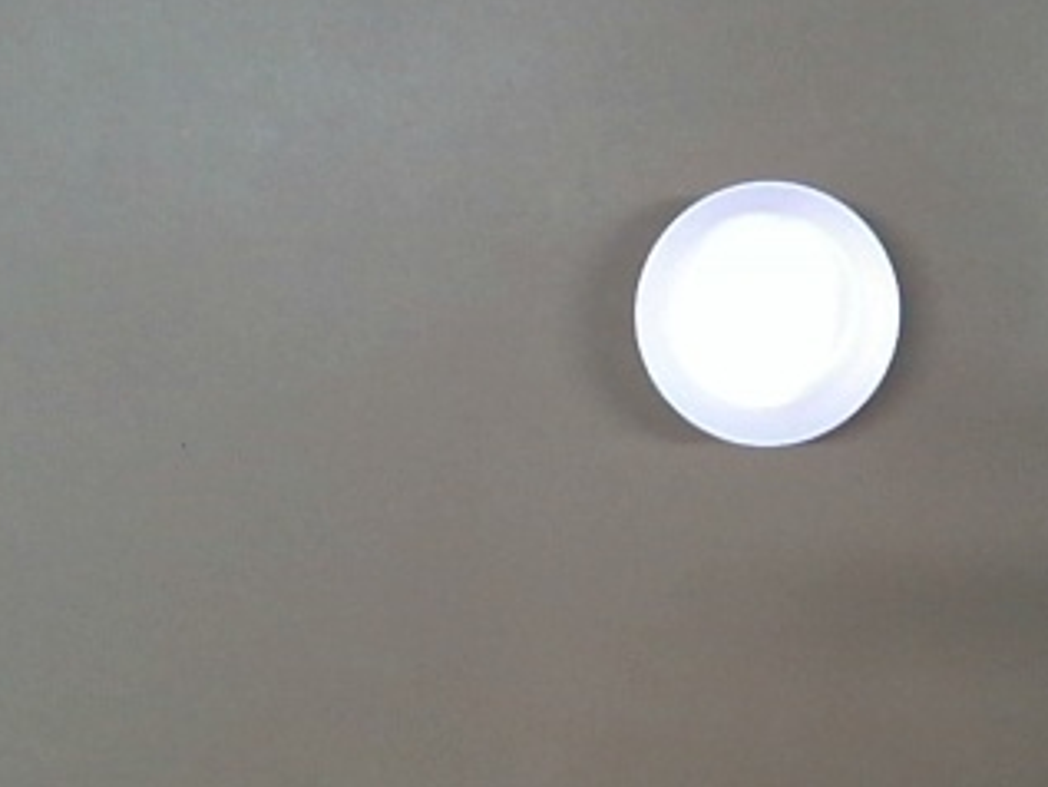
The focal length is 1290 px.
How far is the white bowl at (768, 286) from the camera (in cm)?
60.6
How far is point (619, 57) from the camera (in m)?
0.605
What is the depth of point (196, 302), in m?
0.627
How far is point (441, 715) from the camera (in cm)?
65.9
